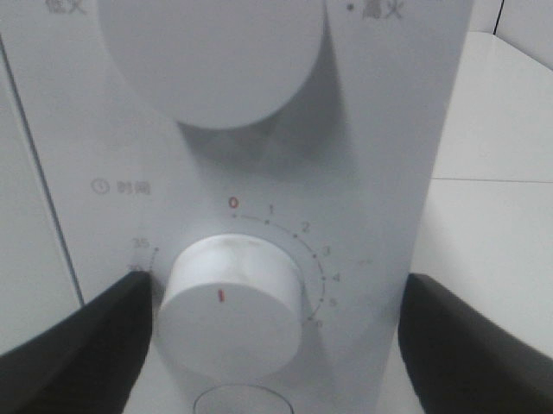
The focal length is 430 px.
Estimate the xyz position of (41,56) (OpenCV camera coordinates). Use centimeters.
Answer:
(-4.8, -2.8, 8.9)

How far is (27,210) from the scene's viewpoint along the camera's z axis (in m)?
0.110

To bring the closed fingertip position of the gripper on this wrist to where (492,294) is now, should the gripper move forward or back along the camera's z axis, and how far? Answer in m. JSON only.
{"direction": "forward", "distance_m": 0.142}

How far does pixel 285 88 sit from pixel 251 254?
0.153ft

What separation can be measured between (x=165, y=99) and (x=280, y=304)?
0.054 metres

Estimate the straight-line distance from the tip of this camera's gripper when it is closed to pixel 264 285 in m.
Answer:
0.022

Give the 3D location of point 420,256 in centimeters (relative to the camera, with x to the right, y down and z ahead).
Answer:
(9.6, 4.4, 29.1)

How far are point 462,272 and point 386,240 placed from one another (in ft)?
0.637

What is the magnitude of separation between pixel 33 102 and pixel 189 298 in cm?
5.6

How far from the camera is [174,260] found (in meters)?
0.116

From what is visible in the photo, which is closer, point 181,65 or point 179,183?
point 181,65

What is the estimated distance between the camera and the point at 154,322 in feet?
0.410

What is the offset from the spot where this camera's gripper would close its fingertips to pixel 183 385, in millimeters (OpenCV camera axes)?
(-31, 34, 25)

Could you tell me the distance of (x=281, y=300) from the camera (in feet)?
0.335

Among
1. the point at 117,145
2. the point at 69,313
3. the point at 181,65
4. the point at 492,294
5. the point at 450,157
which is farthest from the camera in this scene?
the point at 450,157

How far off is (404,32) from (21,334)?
0.450 ft

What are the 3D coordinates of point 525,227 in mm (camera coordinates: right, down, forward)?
(180, 26, 315)

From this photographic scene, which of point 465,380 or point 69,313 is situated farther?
point 69,313

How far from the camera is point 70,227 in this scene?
11.1 cm

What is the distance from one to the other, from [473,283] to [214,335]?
0.701 ft

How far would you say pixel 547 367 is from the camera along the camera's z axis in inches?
3.00

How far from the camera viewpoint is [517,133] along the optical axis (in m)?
0.449

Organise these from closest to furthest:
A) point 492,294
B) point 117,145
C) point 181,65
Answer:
point 181,65 < point 117,145 < point 492,294

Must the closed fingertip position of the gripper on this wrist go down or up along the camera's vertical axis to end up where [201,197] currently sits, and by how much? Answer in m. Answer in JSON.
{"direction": "up", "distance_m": 0.030}

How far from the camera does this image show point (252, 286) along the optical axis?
0.100 meters

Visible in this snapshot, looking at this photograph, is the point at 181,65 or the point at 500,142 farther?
the point at 500,142

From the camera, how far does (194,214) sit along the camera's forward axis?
0.354ft
